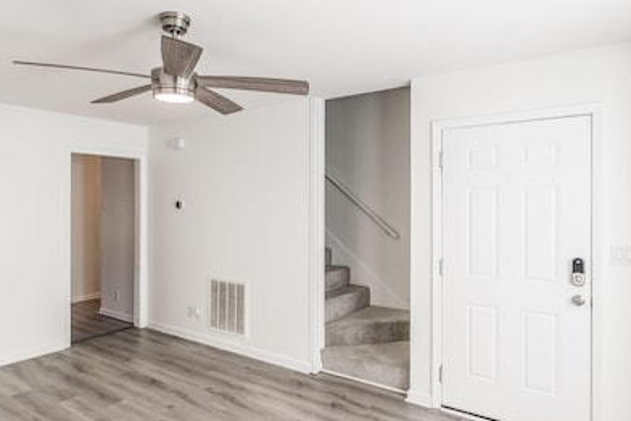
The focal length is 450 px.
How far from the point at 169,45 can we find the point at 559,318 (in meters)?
2.66

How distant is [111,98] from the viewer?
242 centimetres

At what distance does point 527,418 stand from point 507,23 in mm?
2397

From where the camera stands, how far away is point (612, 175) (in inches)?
102

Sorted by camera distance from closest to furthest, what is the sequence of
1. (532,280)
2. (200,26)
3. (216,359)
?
(200,26), (532,280), (216,359)

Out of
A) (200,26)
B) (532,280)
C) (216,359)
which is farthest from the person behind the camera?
(216,359)

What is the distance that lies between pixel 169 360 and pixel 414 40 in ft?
11.3

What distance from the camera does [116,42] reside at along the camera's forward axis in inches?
95.4

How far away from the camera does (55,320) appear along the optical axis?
4411 millimetres

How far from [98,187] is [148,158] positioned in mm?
2049

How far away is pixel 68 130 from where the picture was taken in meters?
4.44

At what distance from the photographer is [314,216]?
3.83 m

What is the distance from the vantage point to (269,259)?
4.12 metres

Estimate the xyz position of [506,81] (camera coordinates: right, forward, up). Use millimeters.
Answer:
(1243, 2898, 848)

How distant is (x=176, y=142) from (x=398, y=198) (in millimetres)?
2461

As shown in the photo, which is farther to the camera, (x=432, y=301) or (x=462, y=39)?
(x=432, y=301)

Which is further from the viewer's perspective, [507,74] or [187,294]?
[187,294]

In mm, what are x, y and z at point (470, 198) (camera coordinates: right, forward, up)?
(1063, 3062, 85)

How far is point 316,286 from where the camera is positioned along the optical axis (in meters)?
3.83

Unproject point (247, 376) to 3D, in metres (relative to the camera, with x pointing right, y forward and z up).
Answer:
(-0.58, 3.80, -1.40)

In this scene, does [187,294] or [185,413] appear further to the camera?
[187,294]

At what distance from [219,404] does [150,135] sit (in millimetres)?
3210

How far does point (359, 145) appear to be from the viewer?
15.8 feet
